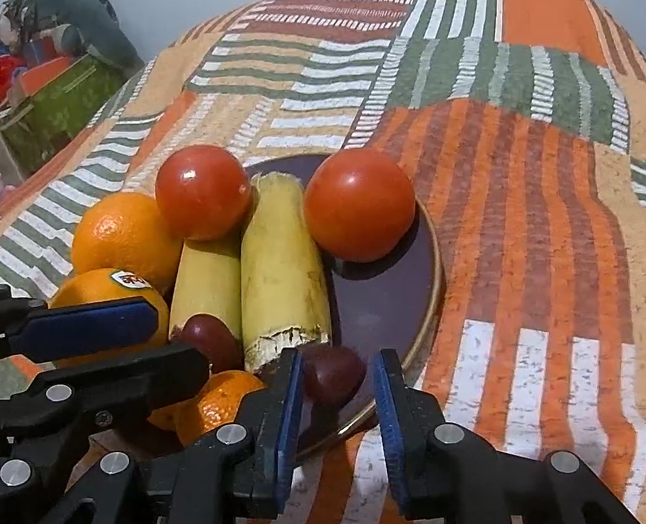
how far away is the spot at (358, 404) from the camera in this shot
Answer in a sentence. Measured from the camera, the spot at (358, 404) is 0.128 m away.
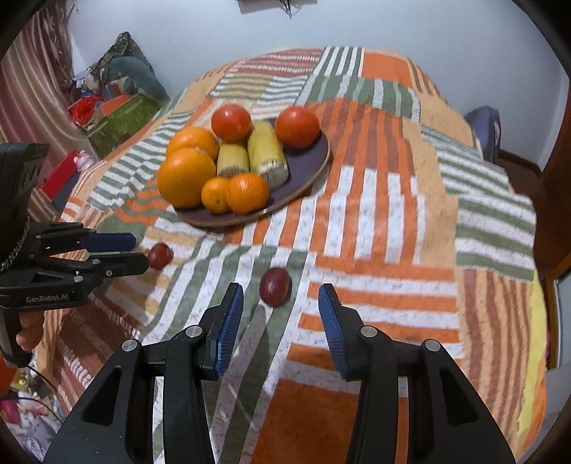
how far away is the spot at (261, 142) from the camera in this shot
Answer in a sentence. Measured from the camera, the spot at (261, 142) is 0.214 m away.
